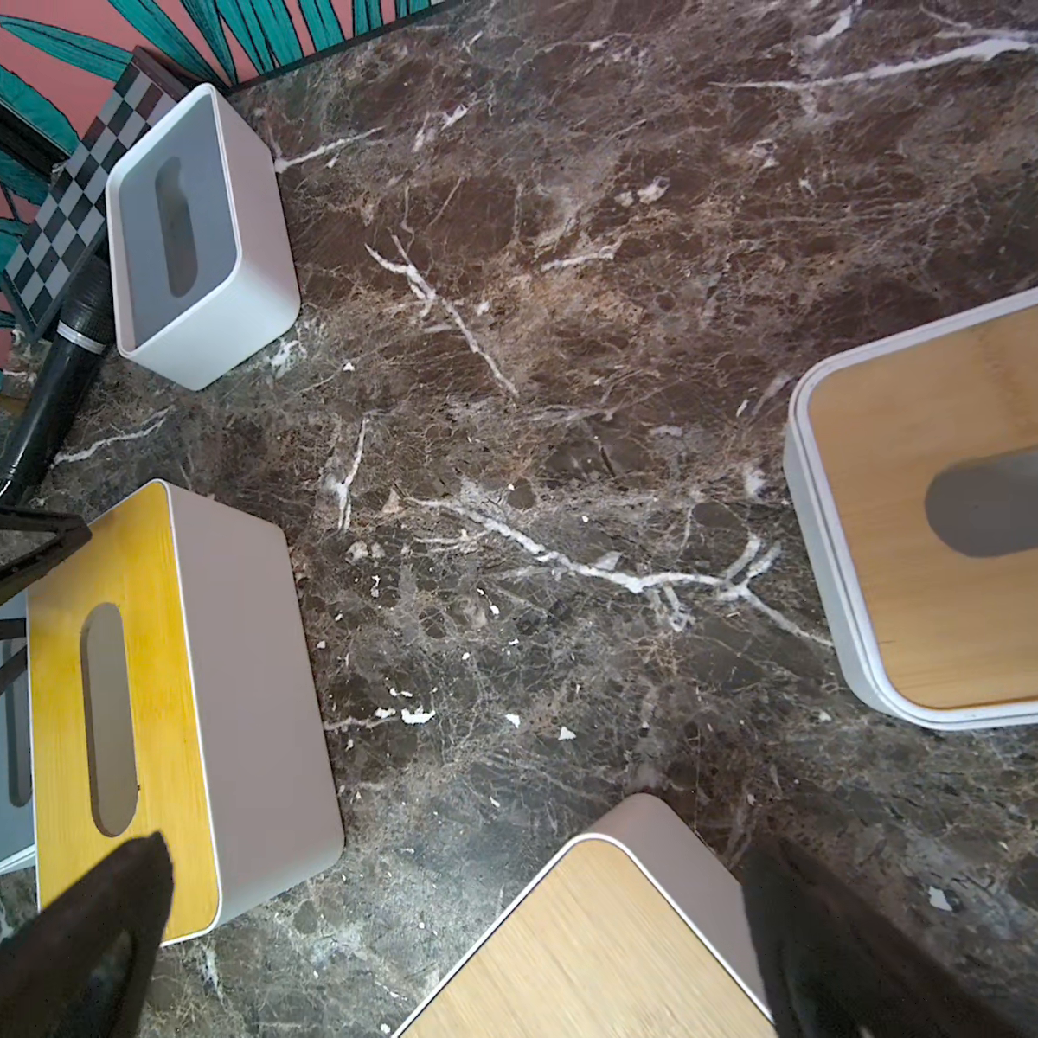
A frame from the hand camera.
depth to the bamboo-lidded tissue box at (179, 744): 27.2cm
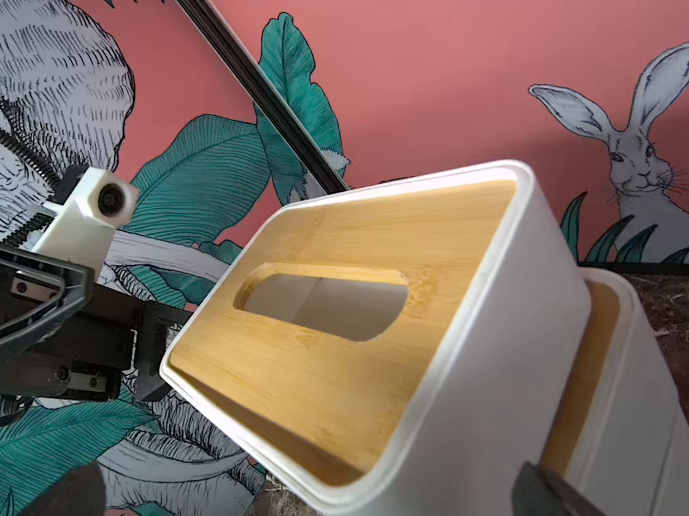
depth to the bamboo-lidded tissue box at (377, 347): 13.2cm
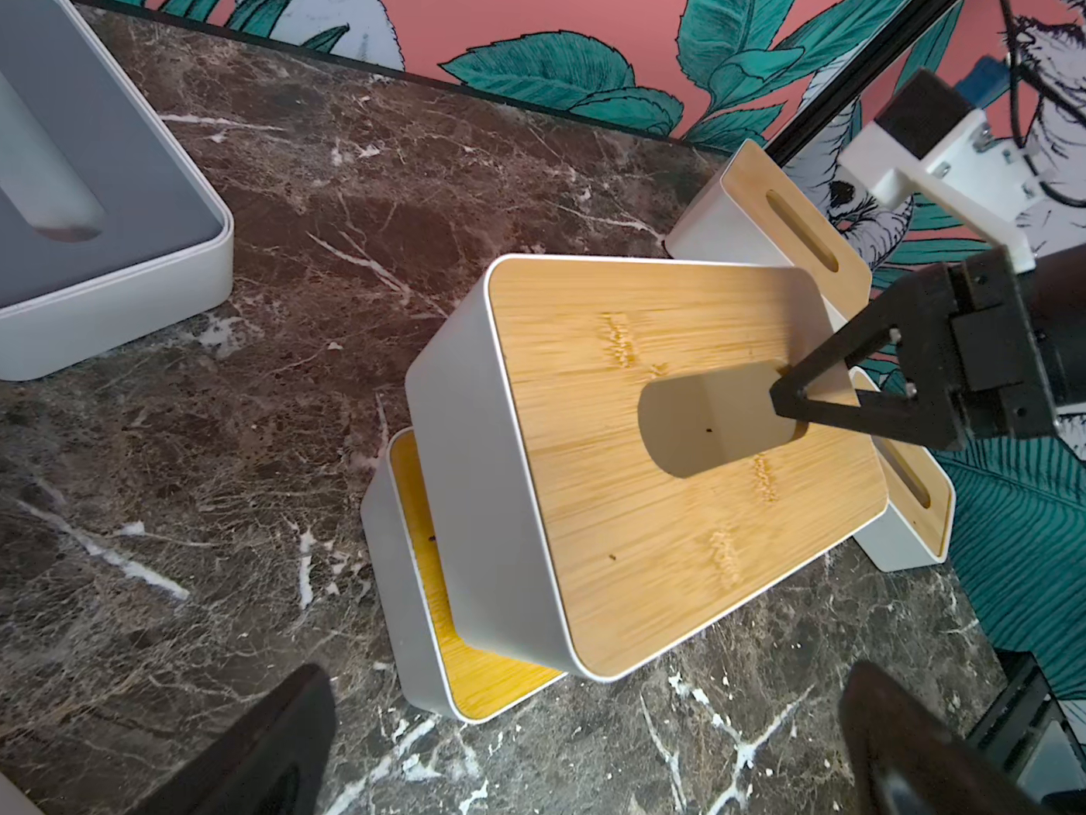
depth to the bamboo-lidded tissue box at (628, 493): 17.6cm
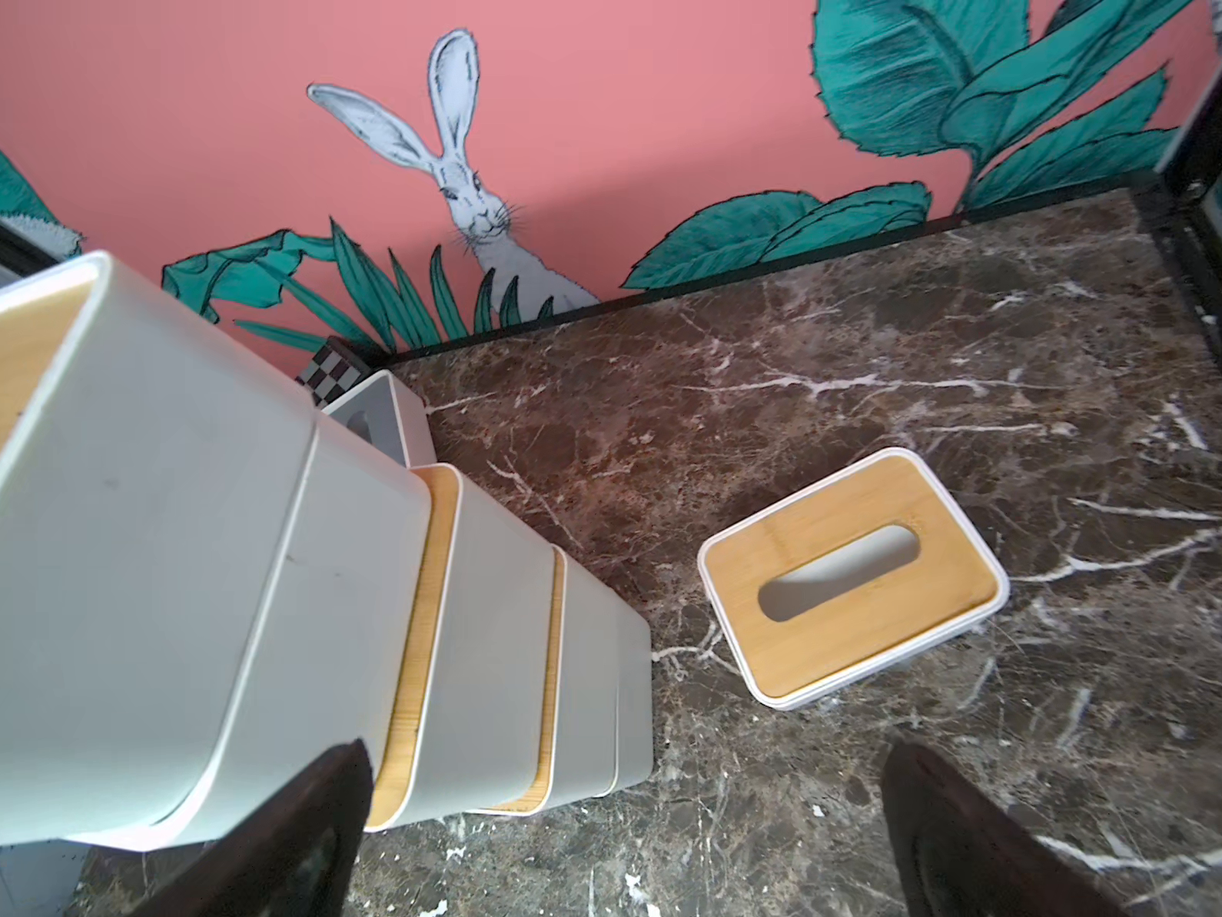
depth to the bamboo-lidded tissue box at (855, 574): 37.3cm
